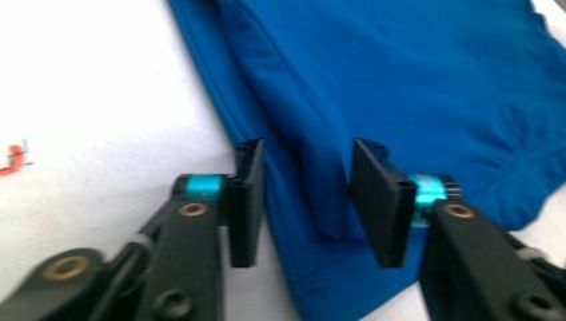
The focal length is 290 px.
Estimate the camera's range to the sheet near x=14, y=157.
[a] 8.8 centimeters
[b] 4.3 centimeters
[a]
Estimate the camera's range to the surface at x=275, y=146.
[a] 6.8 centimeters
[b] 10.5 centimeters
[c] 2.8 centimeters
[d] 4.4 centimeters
[b]
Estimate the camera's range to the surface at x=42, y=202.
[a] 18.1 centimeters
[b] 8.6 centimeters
[b]
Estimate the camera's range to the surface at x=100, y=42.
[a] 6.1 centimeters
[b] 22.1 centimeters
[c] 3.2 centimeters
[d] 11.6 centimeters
[d]
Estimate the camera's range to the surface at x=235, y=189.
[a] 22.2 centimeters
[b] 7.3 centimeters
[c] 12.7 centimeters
[b]
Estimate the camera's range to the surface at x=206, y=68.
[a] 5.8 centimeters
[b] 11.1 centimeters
[b]
